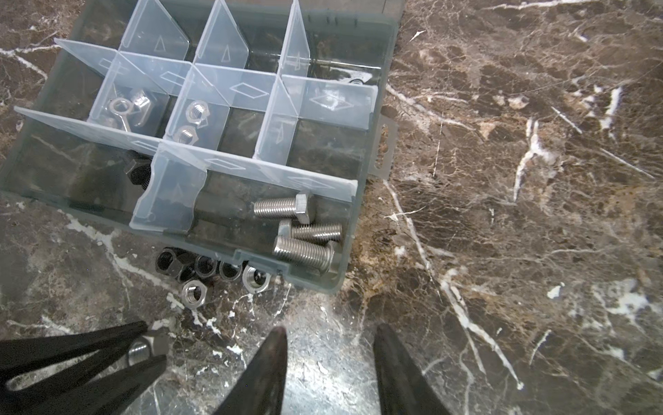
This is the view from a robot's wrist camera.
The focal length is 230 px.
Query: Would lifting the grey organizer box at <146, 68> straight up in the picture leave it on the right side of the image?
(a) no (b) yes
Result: a
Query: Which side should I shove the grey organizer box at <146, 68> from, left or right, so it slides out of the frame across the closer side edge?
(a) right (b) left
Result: a
